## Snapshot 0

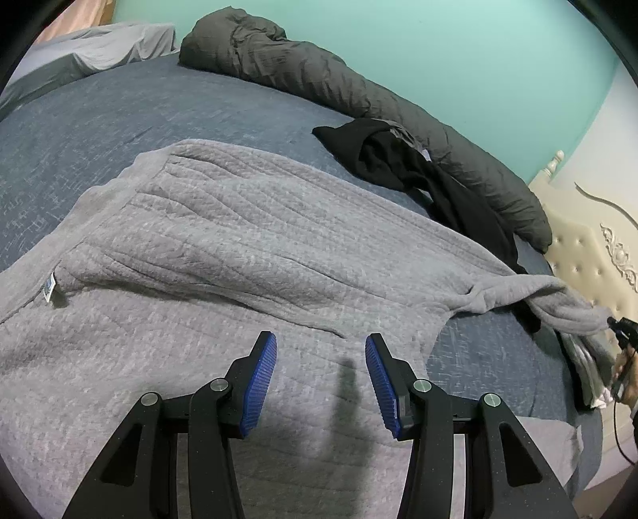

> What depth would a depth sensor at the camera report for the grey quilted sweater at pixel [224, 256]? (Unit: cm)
Its depth is about 13.3 centimeters.
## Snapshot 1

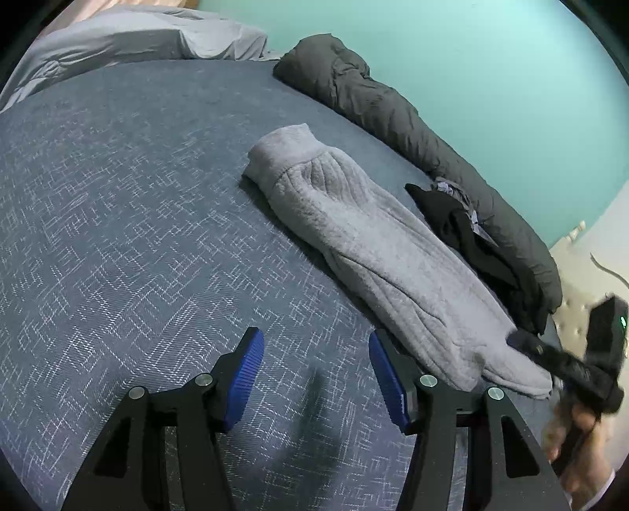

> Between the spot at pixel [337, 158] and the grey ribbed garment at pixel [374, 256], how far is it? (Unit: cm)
Close to 12.2 centimeters.
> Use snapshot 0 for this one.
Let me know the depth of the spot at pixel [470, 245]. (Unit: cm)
35.3 centimeters, roughly.
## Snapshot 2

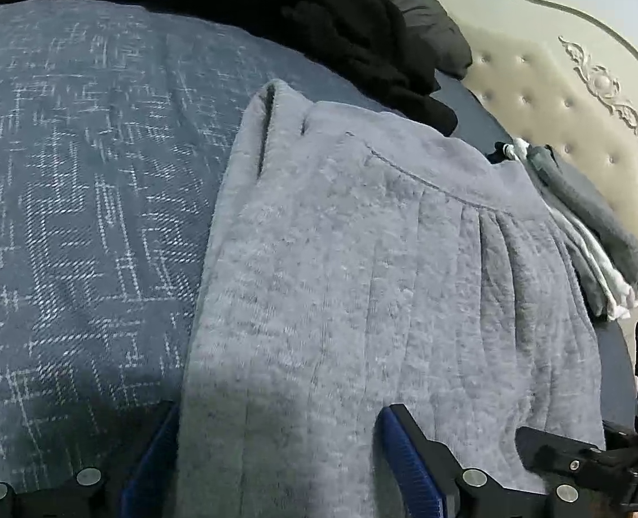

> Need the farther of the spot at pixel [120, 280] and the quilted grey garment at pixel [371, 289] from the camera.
The quilted grey garment at pixel [371, 289] is deeper.
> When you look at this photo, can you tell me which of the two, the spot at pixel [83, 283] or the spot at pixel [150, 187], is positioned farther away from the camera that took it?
The spot at pixel [150, 187], it's more distant.
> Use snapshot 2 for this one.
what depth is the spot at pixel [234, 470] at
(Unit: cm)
About 8.0 centimeters.
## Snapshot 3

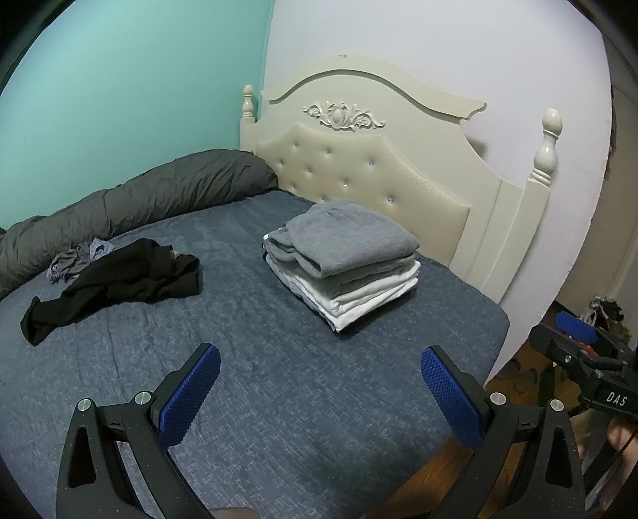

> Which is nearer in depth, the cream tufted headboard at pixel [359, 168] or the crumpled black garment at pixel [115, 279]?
the crumpled black garment
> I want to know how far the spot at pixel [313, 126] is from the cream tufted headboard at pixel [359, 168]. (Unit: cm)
Estimated: 28.1 centimeters.
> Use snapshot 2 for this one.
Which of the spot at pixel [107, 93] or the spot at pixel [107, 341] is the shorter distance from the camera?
The spot at pixel [107, 341], it seems.
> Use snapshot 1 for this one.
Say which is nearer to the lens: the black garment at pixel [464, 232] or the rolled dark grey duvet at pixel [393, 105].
It's the black garment.
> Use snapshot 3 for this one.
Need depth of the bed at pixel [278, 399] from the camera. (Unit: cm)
The depth is 37.1 centimeters.
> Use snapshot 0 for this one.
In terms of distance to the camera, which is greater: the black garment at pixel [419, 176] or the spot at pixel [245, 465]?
It's the black garment at pixel [419, 176].
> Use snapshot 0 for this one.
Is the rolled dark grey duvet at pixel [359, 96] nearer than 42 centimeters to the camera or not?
no
